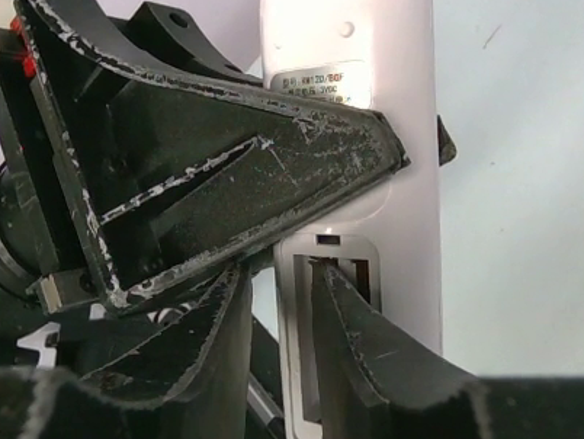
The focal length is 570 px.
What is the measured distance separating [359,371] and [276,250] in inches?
2.78

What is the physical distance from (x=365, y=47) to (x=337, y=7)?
12 millimetres

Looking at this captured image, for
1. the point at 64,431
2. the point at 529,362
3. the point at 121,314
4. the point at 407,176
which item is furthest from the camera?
the point at 529,362

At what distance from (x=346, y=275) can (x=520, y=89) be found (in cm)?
36.5

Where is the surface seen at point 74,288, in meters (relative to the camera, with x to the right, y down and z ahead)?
(-0.061, 0.019, 0.158)

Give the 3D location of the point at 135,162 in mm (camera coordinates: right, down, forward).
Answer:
(-45, -17, 163)

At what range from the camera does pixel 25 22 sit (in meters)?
0.164

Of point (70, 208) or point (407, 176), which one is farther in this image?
point (70, 208)

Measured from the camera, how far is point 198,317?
10.4cm

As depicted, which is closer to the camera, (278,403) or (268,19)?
(268,19)

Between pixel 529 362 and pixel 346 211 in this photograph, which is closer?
pixel 346 211

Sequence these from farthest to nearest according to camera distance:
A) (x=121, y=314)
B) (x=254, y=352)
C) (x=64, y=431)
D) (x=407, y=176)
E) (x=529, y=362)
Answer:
(x=254, y=352) → (x=529, y=362) → (x=121, y=314) → (x=407, y=176) → (x=64, y=431)

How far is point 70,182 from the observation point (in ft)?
0.523

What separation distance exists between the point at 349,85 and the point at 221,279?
0.179ft

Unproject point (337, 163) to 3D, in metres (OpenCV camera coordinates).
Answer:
(0.010, -0.013, 0.127)

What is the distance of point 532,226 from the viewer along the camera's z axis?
15.54 inches

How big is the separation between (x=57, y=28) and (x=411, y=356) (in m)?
0.136

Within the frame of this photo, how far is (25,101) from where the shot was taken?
0.565 ft

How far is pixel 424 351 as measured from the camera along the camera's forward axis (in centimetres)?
8.9

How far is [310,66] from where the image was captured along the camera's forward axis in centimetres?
13.8

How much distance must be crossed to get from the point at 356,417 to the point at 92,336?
1.105 ft

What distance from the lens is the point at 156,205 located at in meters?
0.156

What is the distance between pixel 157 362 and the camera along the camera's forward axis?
0.273ft
